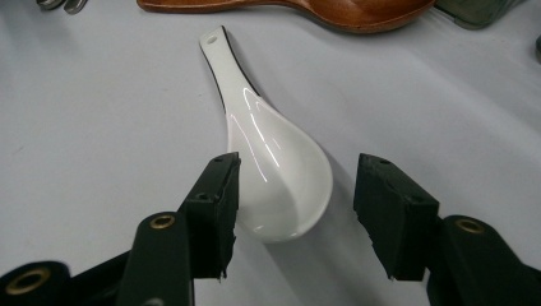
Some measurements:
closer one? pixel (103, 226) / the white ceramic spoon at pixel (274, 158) The white ceramic spoon at pixel (274, 158)
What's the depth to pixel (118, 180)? About 136 mm
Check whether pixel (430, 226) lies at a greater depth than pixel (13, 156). No
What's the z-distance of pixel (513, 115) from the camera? About 120 mm
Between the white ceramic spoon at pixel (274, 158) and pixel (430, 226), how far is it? About 52 mm
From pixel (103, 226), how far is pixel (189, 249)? About 94 mm
